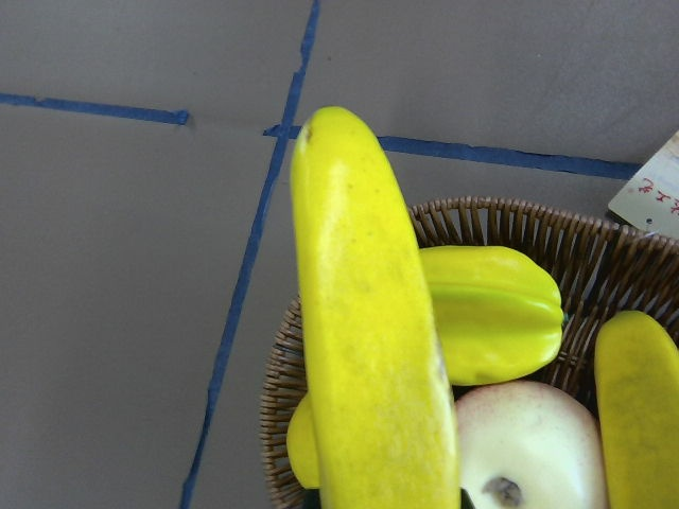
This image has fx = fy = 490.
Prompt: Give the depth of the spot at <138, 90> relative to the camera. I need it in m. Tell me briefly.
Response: Looking through the camera, the spot at <138, 90> is about 0.415 meters away.

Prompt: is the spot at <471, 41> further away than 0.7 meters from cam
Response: nope

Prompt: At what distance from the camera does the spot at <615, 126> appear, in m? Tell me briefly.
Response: The spot at <615, 126> appears at a camera distance of 0.282 meters.

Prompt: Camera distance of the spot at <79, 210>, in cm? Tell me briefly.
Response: In camera coordinates, the spot at <79, 210> has a depth of 41.6 centimeters.

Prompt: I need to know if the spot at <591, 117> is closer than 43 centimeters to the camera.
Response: yep

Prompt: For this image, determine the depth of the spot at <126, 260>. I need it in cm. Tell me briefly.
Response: The camera is separated from the spot at <126, 260> by 38.9 centimeters.

